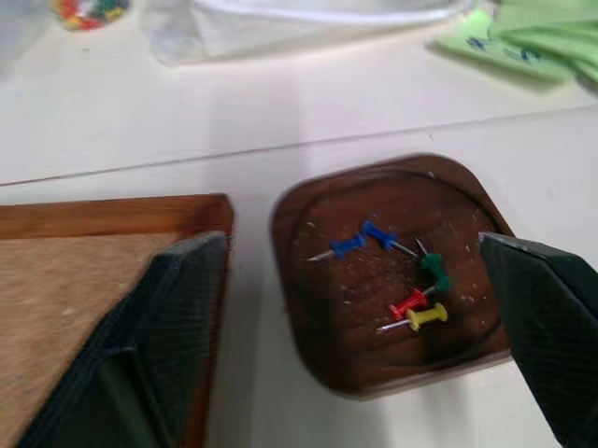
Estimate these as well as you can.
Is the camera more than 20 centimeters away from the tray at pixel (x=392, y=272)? nope
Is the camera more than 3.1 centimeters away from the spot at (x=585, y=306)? yep
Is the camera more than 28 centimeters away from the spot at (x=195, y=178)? nope
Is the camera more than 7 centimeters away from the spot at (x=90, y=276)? yep
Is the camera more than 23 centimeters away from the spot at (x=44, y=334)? nope
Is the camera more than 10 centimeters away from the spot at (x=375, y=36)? yep
